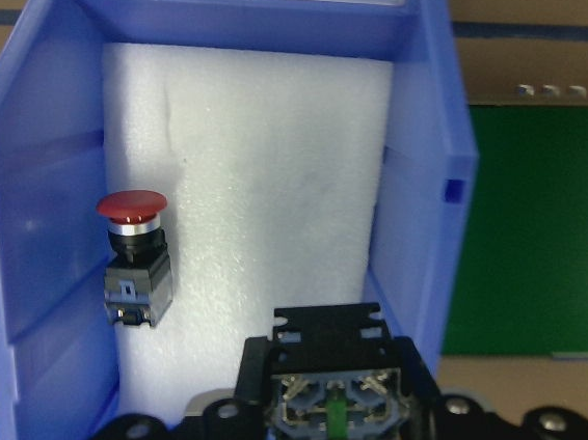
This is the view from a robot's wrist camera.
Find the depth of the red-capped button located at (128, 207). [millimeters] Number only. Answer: 265
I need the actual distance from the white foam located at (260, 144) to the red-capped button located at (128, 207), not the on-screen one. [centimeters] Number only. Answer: 8.2
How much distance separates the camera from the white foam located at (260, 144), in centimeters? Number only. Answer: 28.3
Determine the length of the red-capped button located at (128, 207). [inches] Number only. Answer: 1.4
